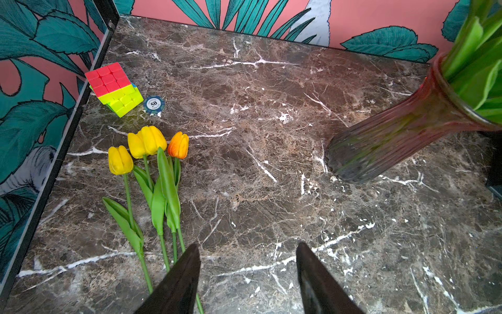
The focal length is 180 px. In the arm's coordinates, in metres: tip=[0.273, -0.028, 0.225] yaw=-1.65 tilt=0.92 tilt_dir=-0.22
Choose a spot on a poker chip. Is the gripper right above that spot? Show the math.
Poker chip: pixel (154, 104)
Where the gripper would land: (223, 245)
Gap right in the picture ≈ -0.151 m
Gap up in the picture ≈ 0.240 m
Picture right, in the arm's axes = (cos(yaw), sin(yaw)) = (cos(-1.65), sin(-1.65)) = (-0.079, -0.997)
Picture up, in the arm's axes = (-sin(yaw), cos(yaw)) = (0.997, -0.079)
Move = gap right × picture right + gap up × picture up = -0.151 × (-0.079, -0.997) + 0.240 × (0.997, -0.079) = (0.251, 0.132) m
Goal = tip + move = (0.273, -0.028) + (0.251, 0.132) = (0.524, 0.104) m
Length of the move = √(0.251² + 0.132²) = 0.284 m
Lined up (within 0.02 m)? 0.284 ≥ 0.02, so no
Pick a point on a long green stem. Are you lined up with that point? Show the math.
Long green stem: pixel (161, 237)
Where the gripper would land: (223, 245)
Gap right in the picture ≈ -0.094 m
Gap up in the picture ≈ 0.011 m
Picture right, in the arm's axes = (cos(yaw), sin(yaw)) = (cos(-1.65), sin(-1.65)) = (-0.079, -0.997)
Picture up, in the arm's axes = (-sin(yaw), cos(yaw)) = (0.997, -0.079)
Move = gap right × picture right + gap up × picture up = -0.094 × (-0.079, -0.997) + 0.011 × (0.997, -0.079) = (0.018, 0.093) m
Goal = tip + move = (0.273, -0.028) + (0.018, 0.093) = (0.291, 0.065) m
Length of the move = √(0.018² + 0.093²) = 0.095 m
Lined up (within 0.02 m)? 0.095 ≥ 0.02, so no
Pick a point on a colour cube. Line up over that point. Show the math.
Colour cube: pixel (117, 93)
Where the gripper would land: (223, 245)
Gap right in the picture ≈ -0.194 m
Gap up in the picture ≈ 0.219 m
Picture right, in the arm's axes = (cos(yaw), sin(yaw)) = (cos(-1.65), sin(-1.65)) = (-0.079, -0.997)
Picture up, in the arm's axes = (-sin(yaw), cos(yaw)) = (0.997, -0.079)
Move = gap right × picture right + gap up × picture up = -0.194 × (-0.079, -0.997) + 0.219 × (0.997, -0.079) = (0.234, 0.176) m
Goal = tip + move = (0.273, -0.028) + (0.234, 0.176) = (0.507, 0.148) m
Length of the move = √(0.234² + 0.176²) = 0.293 m
Lined up before moving (within 0.02 m)? 0.293 ≥ 0.02, so no
